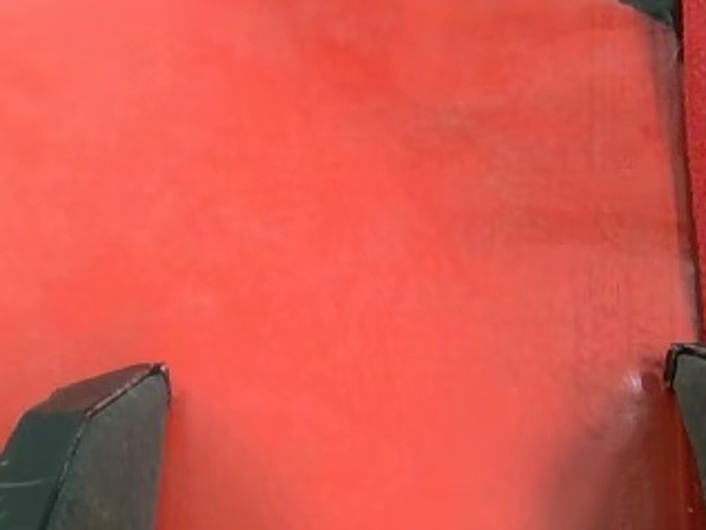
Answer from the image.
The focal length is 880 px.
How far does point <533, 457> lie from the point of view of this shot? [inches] Approximately 4.2 in
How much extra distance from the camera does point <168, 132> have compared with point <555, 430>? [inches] Approximately 0.9 in
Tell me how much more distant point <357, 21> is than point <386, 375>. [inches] Approximately 1.1 in
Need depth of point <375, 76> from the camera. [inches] Approximately 5.3 in
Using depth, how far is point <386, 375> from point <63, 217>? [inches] Approximately 2.0 in
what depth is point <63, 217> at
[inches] Approximately 4.8 in
